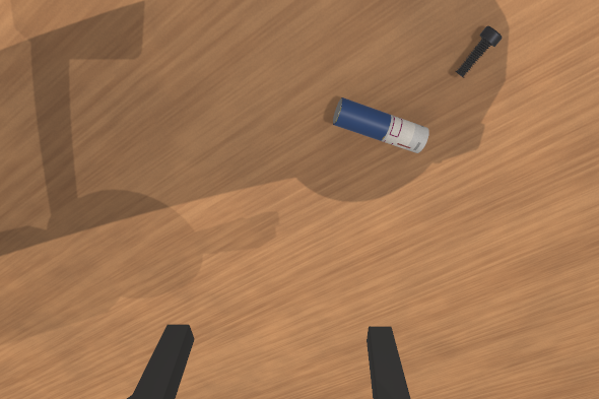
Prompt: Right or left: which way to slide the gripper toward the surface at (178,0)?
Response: My answer: left.

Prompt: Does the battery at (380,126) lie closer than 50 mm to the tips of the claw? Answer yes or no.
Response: No.

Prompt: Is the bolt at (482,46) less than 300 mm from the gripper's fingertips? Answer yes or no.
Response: Yes.

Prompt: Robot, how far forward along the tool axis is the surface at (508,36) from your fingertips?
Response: I'd say 113 mm.

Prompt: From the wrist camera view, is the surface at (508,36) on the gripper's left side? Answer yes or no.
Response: No.

